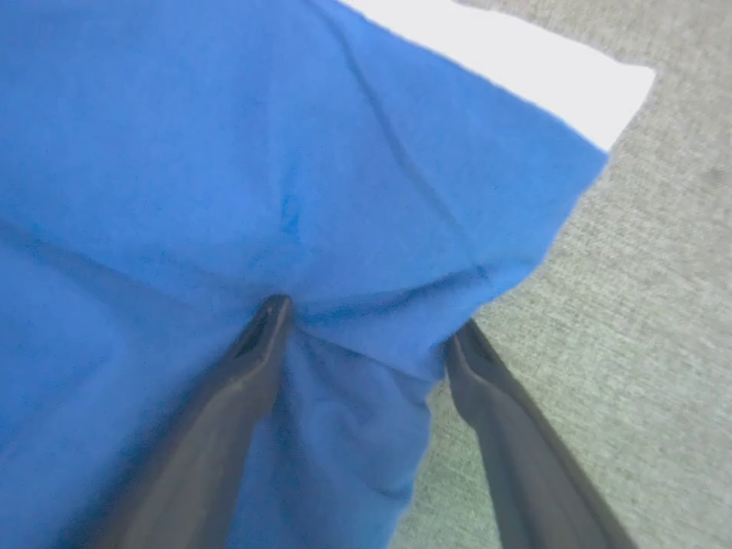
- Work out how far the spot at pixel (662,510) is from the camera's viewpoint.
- Roughly 9.6 cm.
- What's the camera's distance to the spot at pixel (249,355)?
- Roughly 8.1 cm.
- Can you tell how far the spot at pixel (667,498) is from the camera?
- Roughly 9.6 cm.
